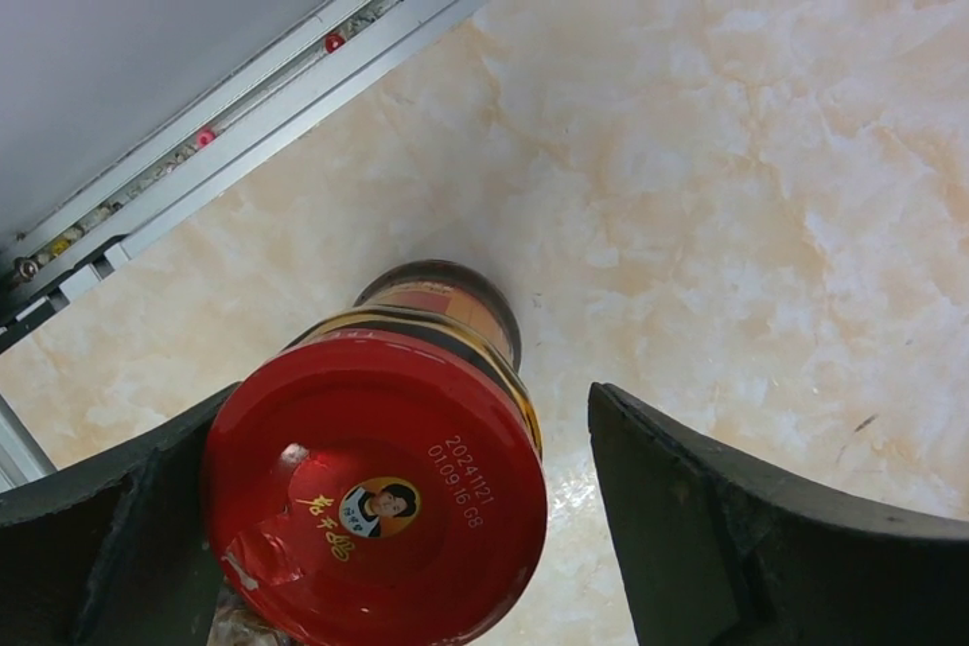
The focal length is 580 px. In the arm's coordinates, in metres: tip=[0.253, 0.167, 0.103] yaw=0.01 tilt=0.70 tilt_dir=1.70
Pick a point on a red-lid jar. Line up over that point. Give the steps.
Red-lid jar: at (373, 491)
Spot straight below the gripper: (421, 398)
Offset right in the image: about -0.004 m
Offset up in the image: about -0.002 m
Image right, in the arm's axes = (cos(yaw), sin(yaw)) = (cos(0.01), sin(0.01)) = (1.000, 0.010)
Image up, in the arm's axes = (-sin(yaw), cos(yaw)) = (-0.010, 1.000)
Move = offset right * image right + offset up * image up = -0.004 * (1.000, 0.010) + (-0.002) * (-0.010, 1.000) = (-0.004, -0.002) m
Target = tip + move = (0.253, 0.167) + (-0.004, -0.002) = (0.249, 0.165) m
Distance to move = sqrt((-0.004)^2 + (-0.002)^2) = 0.004 m
Lined up to begin with (within 0.02 m)? 0.004 < 0.02, so yes
